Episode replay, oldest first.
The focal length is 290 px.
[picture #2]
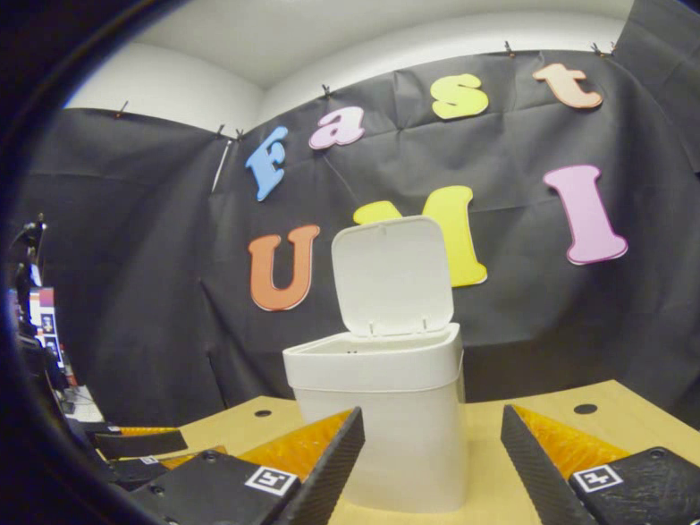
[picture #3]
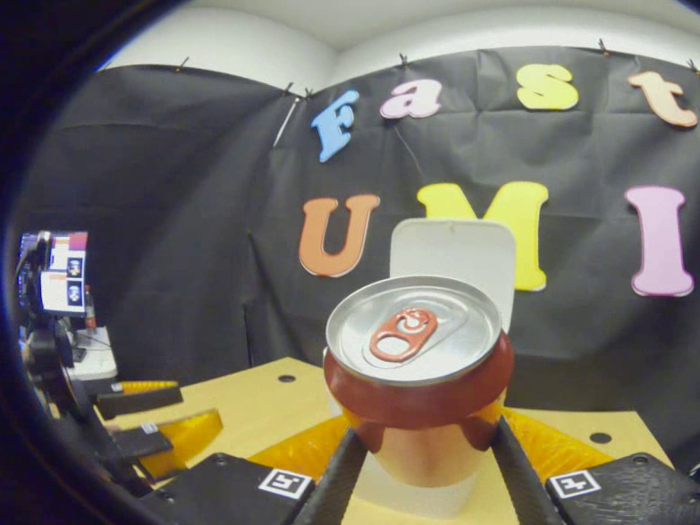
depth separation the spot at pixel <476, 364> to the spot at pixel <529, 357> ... 18 inches
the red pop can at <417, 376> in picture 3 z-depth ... 3 inches
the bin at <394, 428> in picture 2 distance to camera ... 10 inches
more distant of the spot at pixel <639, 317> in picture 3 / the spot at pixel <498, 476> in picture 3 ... The spot at pixel <639, 317> in picture 3
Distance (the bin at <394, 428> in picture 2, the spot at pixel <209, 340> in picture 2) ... 42 inches
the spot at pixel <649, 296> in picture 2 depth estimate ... 15 inches
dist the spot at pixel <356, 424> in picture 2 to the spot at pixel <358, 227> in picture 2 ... 15 inches
